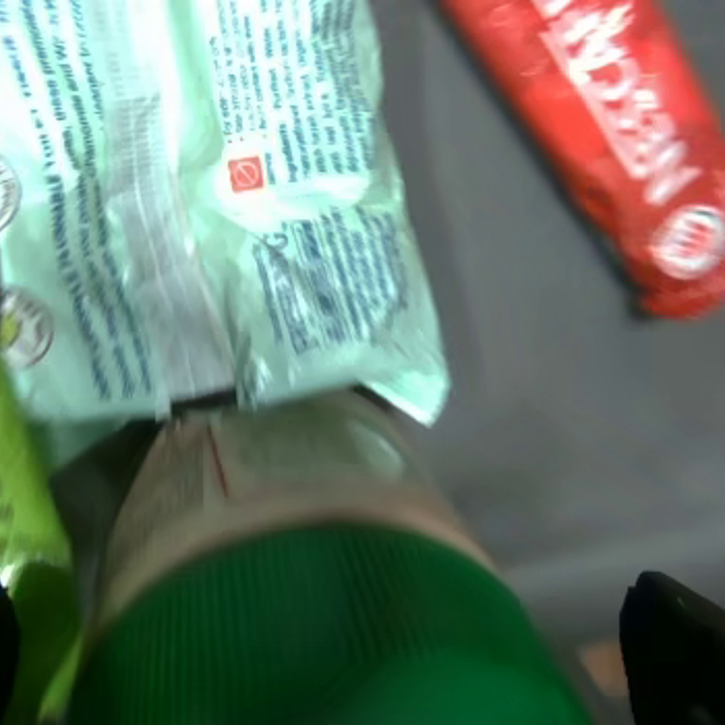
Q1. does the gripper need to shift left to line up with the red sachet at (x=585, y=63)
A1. nope

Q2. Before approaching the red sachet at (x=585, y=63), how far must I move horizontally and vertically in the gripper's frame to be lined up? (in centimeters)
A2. 4.9 cm right, 7.0 cm up

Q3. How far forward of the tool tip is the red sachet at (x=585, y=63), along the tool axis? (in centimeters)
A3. 6.5 cm

